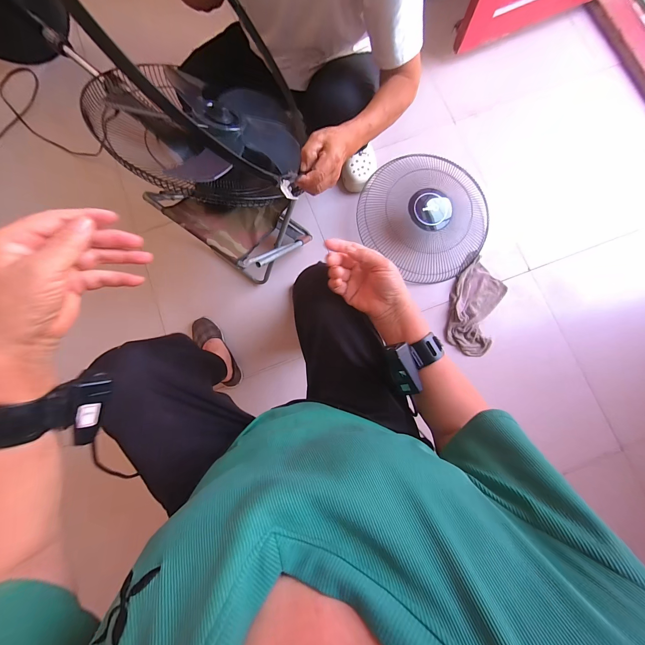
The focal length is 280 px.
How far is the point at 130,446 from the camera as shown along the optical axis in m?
0.42

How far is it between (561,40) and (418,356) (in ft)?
4.46

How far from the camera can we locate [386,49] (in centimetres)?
52.6

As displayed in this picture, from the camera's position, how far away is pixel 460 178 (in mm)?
873

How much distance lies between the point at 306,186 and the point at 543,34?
3.888ft

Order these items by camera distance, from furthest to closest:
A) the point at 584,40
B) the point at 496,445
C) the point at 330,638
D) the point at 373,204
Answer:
the point at 584,40, the point at 373,204, the point at 496,445, the point at 330,638

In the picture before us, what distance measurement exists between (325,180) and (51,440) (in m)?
0.50

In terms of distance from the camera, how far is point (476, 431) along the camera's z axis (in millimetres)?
296

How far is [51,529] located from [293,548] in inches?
9.85

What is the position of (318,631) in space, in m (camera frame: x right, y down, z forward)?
(-0.002, 0.164, 0.148)

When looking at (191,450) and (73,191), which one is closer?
(191,450)

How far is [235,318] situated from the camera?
0.91 m

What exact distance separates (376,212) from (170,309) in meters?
0.74

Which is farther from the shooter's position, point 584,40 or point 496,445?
point 584,40

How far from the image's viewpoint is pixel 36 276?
0.712 ft

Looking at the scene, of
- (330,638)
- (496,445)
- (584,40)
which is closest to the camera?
(330,638)

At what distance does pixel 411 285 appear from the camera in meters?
0.93

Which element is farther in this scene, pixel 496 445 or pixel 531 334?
pixel 531 334

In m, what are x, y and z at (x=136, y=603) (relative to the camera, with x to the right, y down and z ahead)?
(-0.111, 0.167, 0.165)

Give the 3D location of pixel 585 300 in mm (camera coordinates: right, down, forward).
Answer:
(837, -69, 881)

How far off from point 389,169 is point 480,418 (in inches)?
32.86

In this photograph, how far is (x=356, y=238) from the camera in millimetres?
902

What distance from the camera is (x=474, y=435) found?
29.5 centimetres
